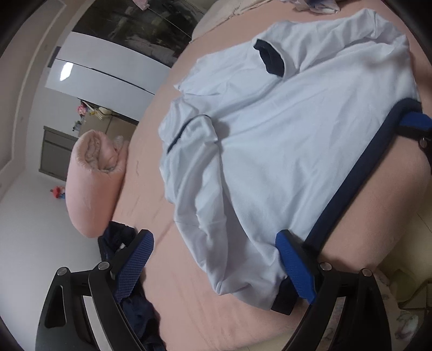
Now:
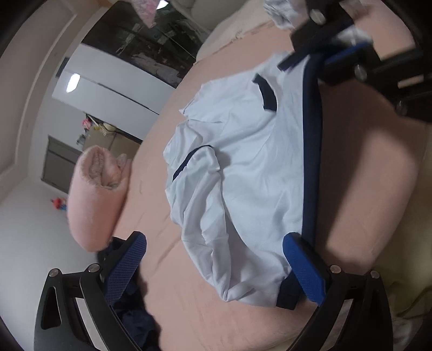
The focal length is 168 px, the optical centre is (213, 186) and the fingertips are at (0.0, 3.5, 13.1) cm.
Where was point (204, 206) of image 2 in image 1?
[200, 183]
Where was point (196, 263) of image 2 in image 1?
[191, 248]
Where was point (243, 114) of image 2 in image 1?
[243, 83]
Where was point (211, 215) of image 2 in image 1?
[207, 193]
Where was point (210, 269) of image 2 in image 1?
[204, 255]
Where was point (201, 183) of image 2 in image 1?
[197, 155]
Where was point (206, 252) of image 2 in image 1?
[201, 235]
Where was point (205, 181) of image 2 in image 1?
[201, 153]
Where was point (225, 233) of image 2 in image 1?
[222, 215]
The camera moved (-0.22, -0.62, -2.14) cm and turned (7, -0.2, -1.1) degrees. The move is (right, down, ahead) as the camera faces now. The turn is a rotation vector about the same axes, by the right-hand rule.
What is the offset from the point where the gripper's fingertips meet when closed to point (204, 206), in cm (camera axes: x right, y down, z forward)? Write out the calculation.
Match in image 1: (200, 183)
Lens distortion: small
With the camera's turn undone = (200, 183) rotated by (-7, 0.2, 1.1) degrees = (200, 203)
Disparity in x = 200 - 204 = -4 px, too small to triangulate
Estimated depth ≈ 17.4 cm
Right of the camera = (x - centre x) * depth / focal length = (204 - 213) * 17.4 / 168 = -0.9 cm
Down from the camera = (y - centre y) * depth / focal length = (206 - 186) * 17.4 / 168 = 2.1 cm
Offset = (right, down, depth) - fingertips = (-0.9, 2.1, 17.4) - (0.0, 3.5, 13.1) = (-0.9, -1.4, 4.3) cm
Between the fingers? no
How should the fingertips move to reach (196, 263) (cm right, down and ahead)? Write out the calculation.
Match in image 1: (191, 248)
Lens distortion: small
With the camera's turn undone = (191, 248) rotated by (-7, 0.2, 1.1) degrees = (189, 272)
Disparity in y = 272 - 263 = 9 px, too small to triangulate
Estimated depth ≈ 14.9 cm
Right of the camera ≈ -1.6 cm
Down from the camera ≈ 7.5 cm
Offset = (right, down, depth) - fingertips = (-1.6, 7.5, 14.9) - (0.0, 3.5, 13.1) = (-1.6, 4.0, 1.8) cm
Between the fingers? no
